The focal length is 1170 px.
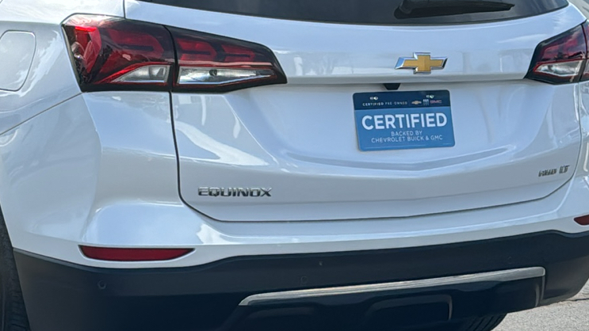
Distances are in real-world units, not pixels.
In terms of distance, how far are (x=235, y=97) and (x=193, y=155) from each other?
0.20m

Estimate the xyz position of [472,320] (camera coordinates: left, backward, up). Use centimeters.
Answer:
(-66, -449, -57)

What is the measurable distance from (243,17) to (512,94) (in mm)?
924

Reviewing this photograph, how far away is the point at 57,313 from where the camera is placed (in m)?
3.23

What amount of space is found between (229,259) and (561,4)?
1.50m

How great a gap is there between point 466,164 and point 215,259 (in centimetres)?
82

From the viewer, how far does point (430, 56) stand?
3385 millimetres

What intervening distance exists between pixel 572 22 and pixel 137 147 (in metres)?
1.57

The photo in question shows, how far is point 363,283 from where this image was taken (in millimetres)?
3298

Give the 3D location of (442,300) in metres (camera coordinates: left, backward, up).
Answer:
(-0.42, -3.41, -0.38)

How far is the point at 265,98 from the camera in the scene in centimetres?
319

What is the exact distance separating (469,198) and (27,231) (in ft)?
4.20

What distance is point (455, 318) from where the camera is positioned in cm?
351

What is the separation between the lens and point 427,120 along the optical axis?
3.41m

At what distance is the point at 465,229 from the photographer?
11.4ft

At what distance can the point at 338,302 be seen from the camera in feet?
10.6

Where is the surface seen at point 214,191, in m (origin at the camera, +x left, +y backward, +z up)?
(0.21, -3.13, -0.07)

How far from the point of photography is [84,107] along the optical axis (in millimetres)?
3120
